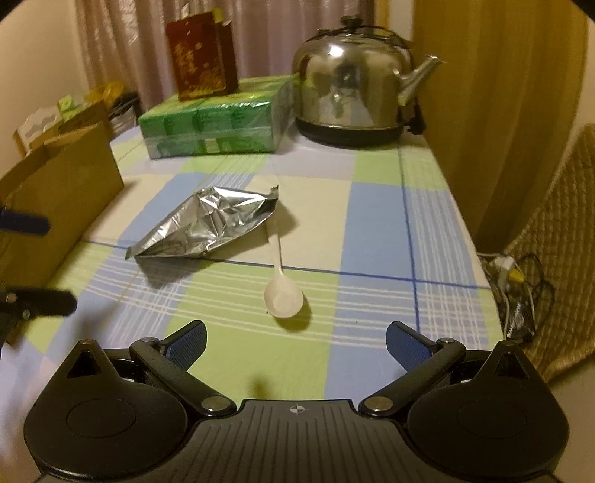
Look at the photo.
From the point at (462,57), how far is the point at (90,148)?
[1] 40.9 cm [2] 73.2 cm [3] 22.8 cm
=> [2] 73.2 cm
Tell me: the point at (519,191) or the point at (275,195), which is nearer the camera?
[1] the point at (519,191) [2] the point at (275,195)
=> [2] the point at (275,195)
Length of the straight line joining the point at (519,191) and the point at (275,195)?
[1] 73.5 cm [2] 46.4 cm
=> [1] 73.5 cm
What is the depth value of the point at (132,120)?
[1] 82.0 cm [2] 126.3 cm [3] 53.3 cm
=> [2] 126.3 cm
